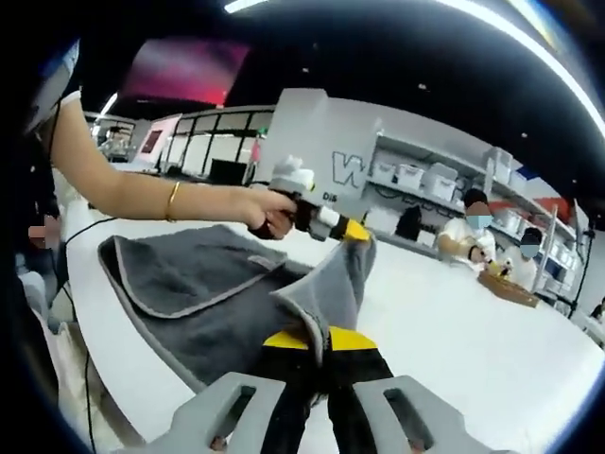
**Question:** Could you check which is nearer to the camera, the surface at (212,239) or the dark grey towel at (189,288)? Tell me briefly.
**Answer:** The dark grey towel at (189,288) is closer to the camera.

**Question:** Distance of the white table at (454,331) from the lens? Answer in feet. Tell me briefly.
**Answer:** Somewhere near 0.9 ft.

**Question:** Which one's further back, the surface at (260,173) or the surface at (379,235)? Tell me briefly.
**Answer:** The surface at (260,173) is the more distant one.

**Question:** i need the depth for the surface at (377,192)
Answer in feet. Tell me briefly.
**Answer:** 8.6 ft from the camera.

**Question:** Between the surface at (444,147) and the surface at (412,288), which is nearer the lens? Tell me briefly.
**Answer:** The surface at (412,288), it seems.

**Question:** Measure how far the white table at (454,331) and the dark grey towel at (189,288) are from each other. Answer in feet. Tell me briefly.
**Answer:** approx 1.4 ft

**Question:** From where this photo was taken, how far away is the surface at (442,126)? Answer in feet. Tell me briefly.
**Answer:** Roughly 7.3 ft from the viewpoint.

